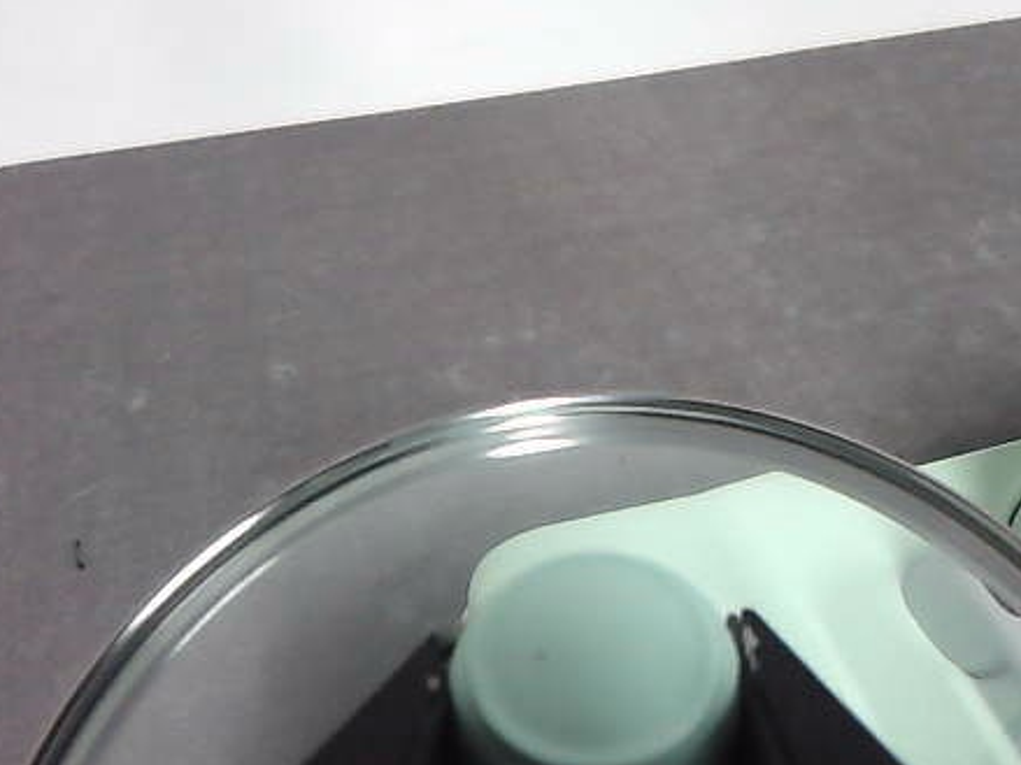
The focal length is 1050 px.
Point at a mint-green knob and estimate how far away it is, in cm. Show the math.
Pixel: (596, 666)
Edges: (461, 737), (736, 682)
Apparent span = √((736 − 461)² + (737 − 682)²) = 280 px
Physical span ≈ 2.6 cm
Distance = focal length × physical span ÷ apparent span = 1050 × 2.6 ÷ 280 = 9.8 cm
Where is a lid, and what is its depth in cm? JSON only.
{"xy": [975, 656], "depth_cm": 27.1}
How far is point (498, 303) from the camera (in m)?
0.543
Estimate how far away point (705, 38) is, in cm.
68.8
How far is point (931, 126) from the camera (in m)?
0.672
